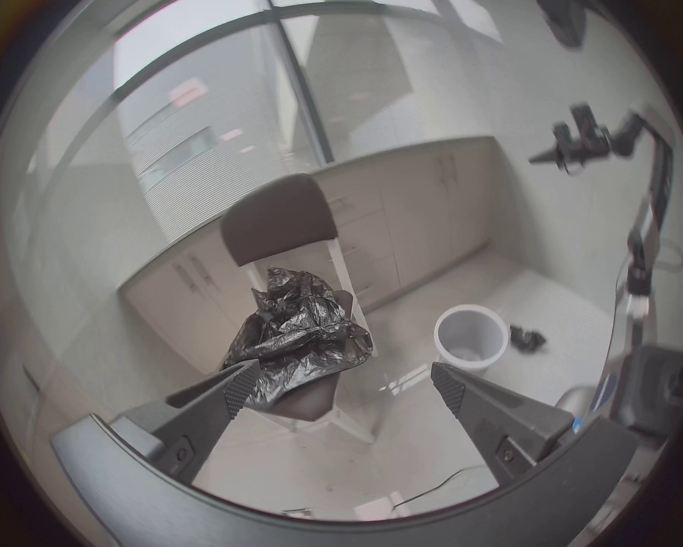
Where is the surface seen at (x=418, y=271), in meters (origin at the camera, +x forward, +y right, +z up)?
(0.946, 0.413, 0.009)

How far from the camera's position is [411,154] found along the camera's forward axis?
2.177ft

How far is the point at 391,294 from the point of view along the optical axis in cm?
96.7

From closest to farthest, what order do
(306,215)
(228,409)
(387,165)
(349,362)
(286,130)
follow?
1. (228,409)
2. (349,362)
3. (306,215)
4. (387,165)
5. (286,130)

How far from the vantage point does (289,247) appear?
0.524 m

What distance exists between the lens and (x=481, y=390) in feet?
0.182

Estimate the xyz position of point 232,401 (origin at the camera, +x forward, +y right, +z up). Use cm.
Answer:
(6.5, -4.9, -5.7)

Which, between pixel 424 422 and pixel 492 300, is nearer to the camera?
pixel 424 422

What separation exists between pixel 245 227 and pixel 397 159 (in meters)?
0.628

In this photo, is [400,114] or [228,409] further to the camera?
[400,114]

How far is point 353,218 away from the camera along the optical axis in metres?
0.721

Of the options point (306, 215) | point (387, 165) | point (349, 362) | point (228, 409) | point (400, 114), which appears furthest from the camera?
point (400, 114)

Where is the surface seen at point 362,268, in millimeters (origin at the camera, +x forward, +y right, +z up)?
(839, 98, 21)

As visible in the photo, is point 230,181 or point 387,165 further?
point 230,181

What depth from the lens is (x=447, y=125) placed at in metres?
0.898

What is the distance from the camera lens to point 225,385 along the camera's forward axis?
62 millimetres

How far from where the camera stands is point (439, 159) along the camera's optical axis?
2.293 ft

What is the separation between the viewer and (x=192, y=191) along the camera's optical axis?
28.20 inches

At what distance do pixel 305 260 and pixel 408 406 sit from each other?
0.698m

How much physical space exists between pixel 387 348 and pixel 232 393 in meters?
0.854

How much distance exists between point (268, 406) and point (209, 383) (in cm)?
32.8

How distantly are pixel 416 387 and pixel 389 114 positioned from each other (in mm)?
1382

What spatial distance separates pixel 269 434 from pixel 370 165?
1.197 meters
